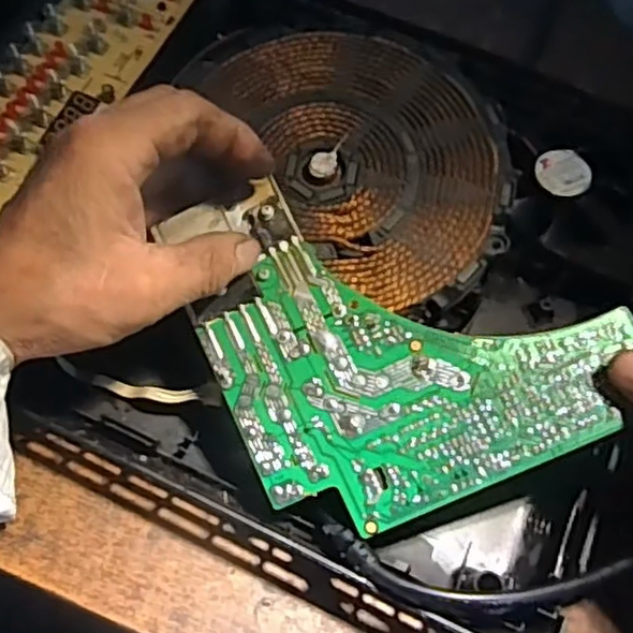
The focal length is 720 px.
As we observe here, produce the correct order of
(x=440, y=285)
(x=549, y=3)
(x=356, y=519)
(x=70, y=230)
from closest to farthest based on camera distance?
(x=70, y=230) → (x=356, y=519) → (x=440, y=285) → (x=549, y=3)

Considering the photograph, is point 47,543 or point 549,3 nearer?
point 47,543

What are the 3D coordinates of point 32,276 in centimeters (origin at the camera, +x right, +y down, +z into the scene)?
(-10.6, -1.4, 25.6)

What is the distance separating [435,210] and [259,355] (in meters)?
0.121

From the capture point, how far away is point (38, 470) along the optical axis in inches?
12.45

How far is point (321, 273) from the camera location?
1.055 ft

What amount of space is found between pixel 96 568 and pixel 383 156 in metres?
0.246

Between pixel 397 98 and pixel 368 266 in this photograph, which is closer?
pixel 368 266

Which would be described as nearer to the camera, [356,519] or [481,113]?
[356,519]

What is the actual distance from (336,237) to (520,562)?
173 millimetres

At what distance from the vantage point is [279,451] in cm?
30.0

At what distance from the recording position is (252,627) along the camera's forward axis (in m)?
0.299

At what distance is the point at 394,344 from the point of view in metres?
0.310

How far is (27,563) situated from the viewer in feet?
0.965

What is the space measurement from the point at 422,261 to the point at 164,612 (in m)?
0.204

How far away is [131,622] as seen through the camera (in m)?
0.290

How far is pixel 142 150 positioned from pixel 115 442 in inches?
5.09

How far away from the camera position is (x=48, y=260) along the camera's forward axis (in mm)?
259

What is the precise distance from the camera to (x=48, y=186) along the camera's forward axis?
0.261m

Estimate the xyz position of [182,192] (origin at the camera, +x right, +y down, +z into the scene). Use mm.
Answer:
(-64, -55, 332)

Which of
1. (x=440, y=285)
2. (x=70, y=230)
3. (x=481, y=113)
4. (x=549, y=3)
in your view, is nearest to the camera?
(x=70, y=230)

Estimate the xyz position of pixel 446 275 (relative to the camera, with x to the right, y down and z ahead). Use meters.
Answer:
(0.058, -0.017, 0.358)

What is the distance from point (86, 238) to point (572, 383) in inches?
7.83
